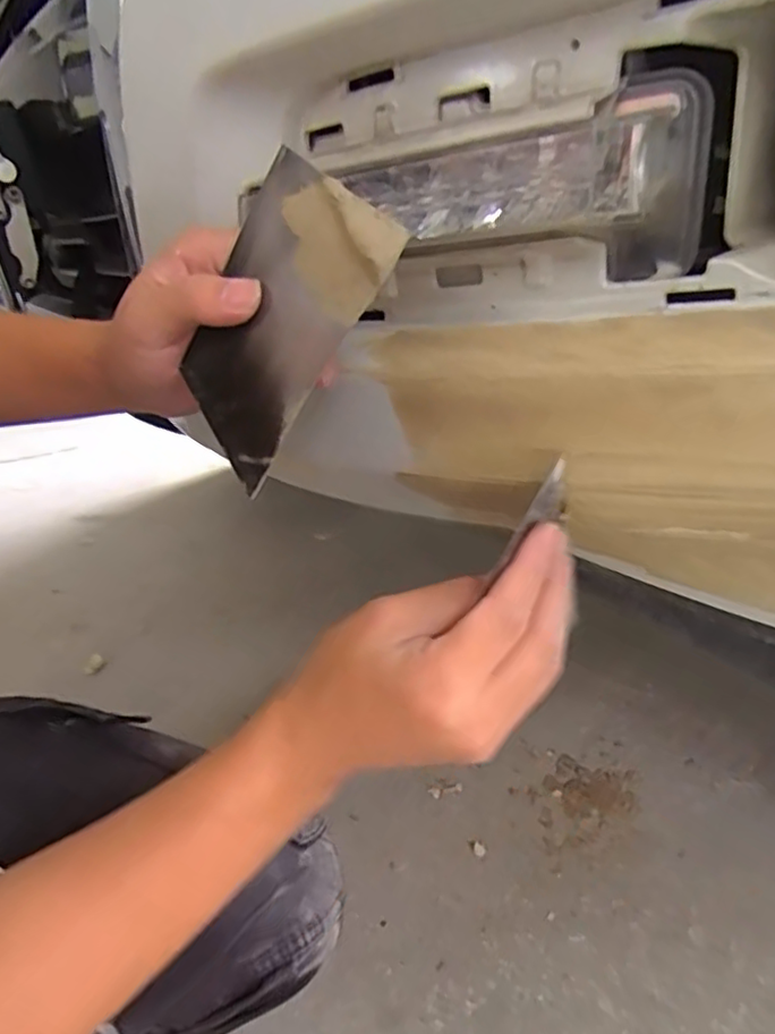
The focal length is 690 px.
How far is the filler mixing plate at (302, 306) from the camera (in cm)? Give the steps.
Opposite edges: (393, 216), (235, 472)
Real span: about 12.7 cm
Span in pixels = sqrt((393 - 235)^2 + (472 - 216)^2) = 301 px
Depth = focal length * real span / span in pixels = 690 * 12.7 / 301 = 29.1 cm
